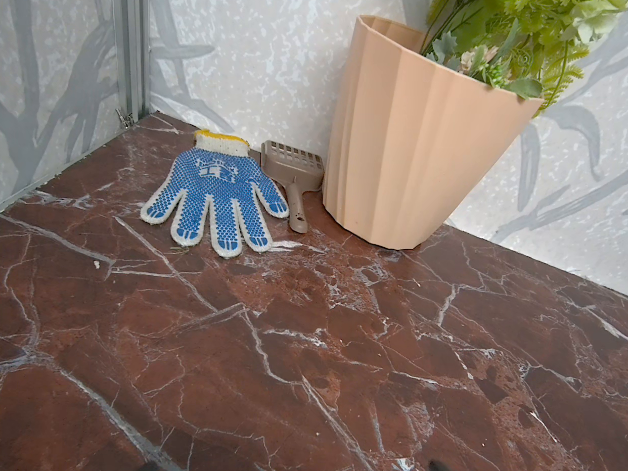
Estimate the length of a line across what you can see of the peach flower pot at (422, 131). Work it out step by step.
Actual size ≈ 17.6 cm
Edge pixels: (352, 232), (445, 68)
Size in pixels = √((445 − 352)² + (232 − 68)²) = 189 px
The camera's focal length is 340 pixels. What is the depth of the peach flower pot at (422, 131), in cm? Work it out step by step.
Depth = focal length × actual size ÷ size in pixels = 340 × 17.6 ÷ 189 = 31.7 cm
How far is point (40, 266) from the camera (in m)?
0.269
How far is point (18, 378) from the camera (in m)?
0.211
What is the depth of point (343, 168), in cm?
37.9
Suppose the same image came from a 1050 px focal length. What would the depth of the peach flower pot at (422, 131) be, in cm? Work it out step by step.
Depth = focal length × actual size ÷ size in pixels = 1050 × 17.6 ÷ 189 = 97.8 cm
